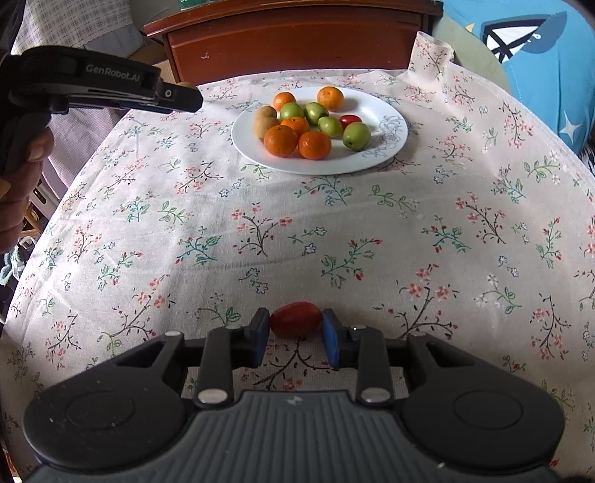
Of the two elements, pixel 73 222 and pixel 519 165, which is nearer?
pixel 519 165

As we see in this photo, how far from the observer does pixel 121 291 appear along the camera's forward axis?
198 millimetres

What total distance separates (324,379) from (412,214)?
0.499ft

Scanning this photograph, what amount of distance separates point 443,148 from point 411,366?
0.29m

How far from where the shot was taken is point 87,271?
0.706ft

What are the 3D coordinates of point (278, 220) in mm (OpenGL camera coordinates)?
(-12, 24, -227)

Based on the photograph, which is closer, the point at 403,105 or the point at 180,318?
the point at 180,318

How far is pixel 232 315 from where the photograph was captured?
0.18m

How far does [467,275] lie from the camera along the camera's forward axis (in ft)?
0.57

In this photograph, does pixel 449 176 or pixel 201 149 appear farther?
pixel 201 149

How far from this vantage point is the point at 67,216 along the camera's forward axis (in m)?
0.27

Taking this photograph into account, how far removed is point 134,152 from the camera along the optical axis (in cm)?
33.7

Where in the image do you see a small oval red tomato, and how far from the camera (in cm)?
[296, 318], 13.8 cm

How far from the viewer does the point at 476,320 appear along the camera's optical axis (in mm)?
153

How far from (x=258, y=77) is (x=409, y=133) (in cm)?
28.0

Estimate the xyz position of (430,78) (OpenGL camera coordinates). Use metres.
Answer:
(0.223, 0.279, -0.347)

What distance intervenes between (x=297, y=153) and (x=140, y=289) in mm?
194

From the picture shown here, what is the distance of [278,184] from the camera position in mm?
252
